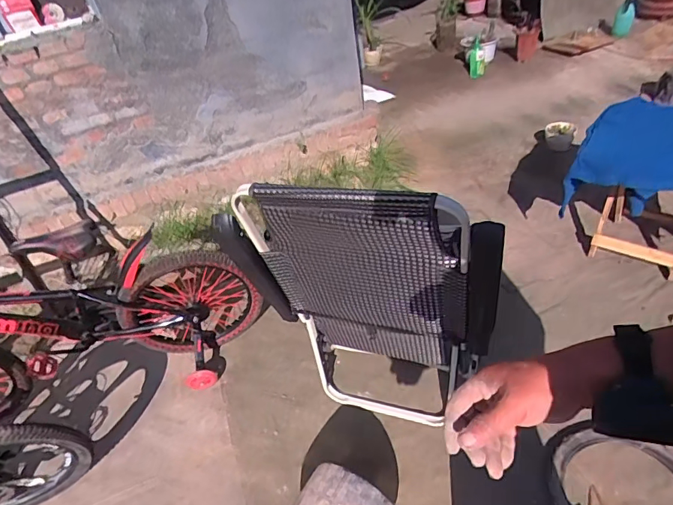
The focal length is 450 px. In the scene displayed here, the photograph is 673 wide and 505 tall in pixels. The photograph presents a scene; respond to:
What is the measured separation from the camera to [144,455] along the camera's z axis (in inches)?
58.09

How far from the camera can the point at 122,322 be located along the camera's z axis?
153.2 cm

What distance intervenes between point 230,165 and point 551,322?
1764 millimetres

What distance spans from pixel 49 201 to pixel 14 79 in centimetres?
57.4

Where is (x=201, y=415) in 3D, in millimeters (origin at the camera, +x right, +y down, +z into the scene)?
(-455, 547, 1525)

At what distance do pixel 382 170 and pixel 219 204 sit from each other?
939 mm

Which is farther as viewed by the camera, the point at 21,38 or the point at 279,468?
the point at 21,38

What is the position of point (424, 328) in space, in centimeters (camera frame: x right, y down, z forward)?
(22.6, 19.7, 116.7)

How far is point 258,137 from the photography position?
8.549ft

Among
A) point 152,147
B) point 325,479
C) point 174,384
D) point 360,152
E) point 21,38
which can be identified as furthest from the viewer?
point 360,152

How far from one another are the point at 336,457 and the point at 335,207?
84.4cm

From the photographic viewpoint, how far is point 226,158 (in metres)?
2.487

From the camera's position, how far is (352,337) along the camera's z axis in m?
1.336

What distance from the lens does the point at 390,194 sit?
80.6 cm

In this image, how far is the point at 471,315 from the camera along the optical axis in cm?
105.2

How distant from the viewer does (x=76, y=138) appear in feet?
7.052

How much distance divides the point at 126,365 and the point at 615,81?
2.725 metres

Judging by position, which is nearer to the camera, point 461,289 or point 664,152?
point 461,289

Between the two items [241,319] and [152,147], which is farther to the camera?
[152,147]

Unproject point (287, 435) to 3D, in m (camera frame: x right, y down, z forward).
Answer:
(-0.155, 0.579, 1.439)

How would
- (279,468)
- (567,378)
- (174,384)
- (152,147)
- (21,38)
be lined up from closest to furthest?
(567,378)
(279,468)
(174,384)
(21,38)
(152,147)

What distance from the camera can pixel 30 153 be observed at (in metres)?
2.093

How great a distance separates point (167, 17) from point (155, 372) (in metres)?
1.494
